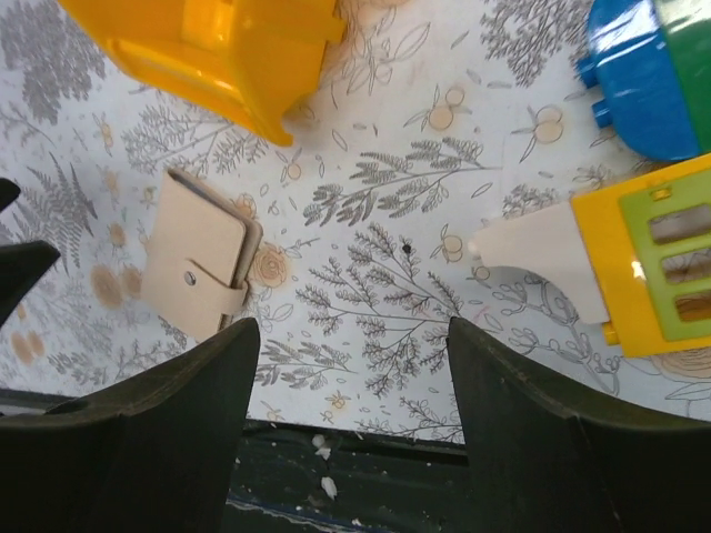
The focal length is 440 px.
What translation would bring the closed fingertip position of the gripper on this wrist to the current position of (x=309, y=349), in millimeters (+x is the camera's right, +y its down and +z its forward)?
(-29, 31, 132)

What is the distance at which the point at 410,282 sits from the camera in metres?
0.233

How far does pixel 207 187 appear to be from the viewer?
0.933 feet

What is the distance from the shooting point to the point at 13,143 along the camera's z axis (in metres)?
0.380

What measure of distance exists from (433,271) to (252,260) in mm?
122

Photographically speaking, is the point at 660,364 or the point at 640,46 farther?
the point at 660,364

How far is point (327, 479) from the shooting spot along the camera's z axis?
0.312 m

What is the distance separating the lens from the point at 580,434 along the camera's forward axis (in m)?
0.062

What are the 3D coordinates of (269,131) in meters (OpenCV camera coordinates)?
(-0.041, -0.066, 0.206)

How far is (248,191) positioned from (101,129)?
0.466 feet

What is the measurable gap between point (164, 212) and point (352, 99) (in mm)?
159

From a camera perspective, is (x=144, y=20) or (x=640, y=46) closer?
(x=640, y=46)

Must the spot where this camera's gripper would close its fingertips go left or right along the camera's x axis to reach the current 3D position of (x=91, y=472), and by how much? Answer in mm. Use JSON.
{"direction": "left", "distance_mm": 33}

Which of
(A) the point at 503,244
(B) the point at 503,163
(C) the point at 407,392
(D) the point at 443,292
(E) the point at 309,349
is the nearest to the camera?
(A) the point at 503,244

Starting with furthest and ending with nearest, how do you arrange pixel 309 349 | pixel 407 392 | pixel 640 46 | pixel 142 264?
pixel 142 264 → pixel 309 349 → pixel 407 392 → pixel 640 46

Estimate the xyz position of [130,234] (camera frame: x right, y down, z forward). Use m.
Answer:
(-0.175, -0.028, 0.337)

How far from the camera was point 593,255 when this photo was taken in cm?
15.7

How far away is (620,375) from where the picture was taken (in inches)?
7.69

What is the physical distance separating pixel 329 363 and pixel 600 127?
19.3cm

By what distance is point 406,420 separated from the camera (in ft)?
0.853

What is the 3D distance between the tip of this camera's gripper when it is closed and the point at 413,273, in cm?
8.9

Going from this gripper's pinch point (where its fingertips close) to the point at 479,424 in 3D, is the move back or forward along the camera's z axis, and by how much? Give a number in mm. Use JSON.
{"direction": "back", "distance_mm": 36}

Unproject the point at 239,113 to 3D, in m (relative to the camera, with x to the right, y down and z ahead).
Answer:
(-0.056, -0.076, 0.209)

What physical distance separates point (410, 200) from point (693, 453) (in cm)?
18.4

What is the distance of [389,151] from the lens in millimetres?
218

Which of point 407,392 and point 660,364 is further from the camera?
point 407,392

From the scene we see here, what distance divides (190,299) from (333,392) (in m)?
0.119
